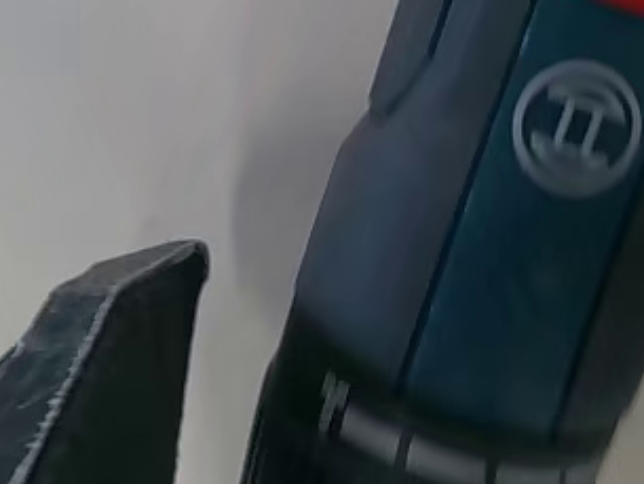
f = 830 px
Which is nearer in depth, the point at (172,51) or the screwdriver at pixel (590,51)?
The screwdriver at pixel (590,51)

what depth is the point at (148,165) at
111 millimeters

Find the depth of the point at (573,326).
77 millimeters

